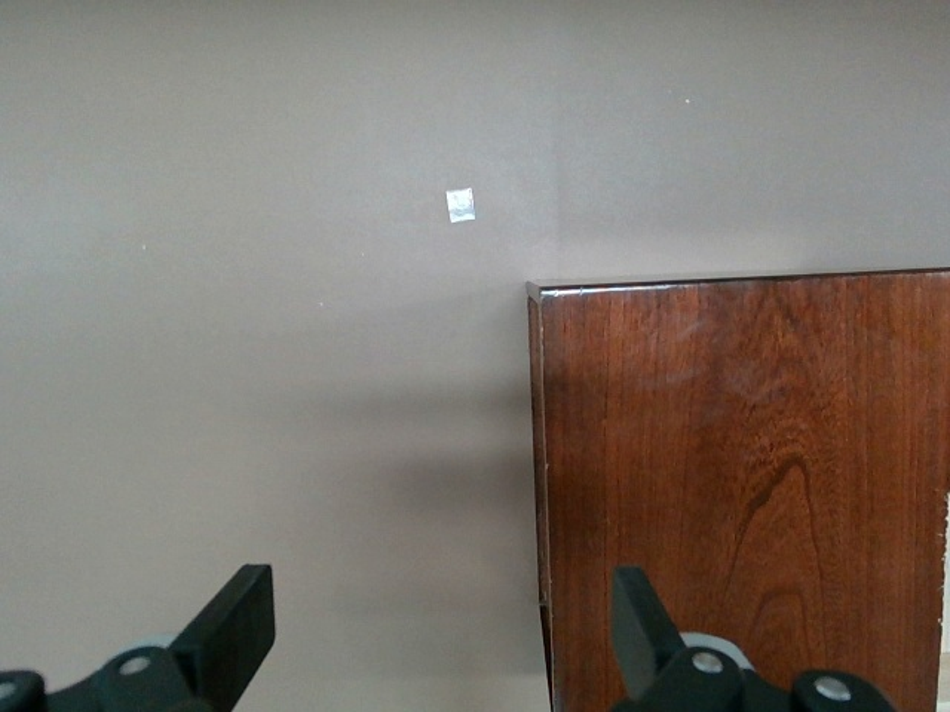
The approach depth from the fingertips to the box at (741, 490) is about 7.8 in.
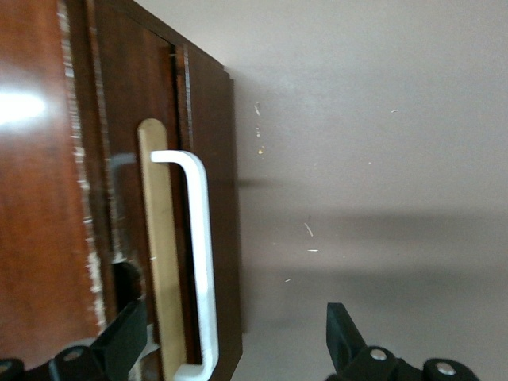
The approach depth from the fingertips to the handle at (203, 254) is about 1.3 in.
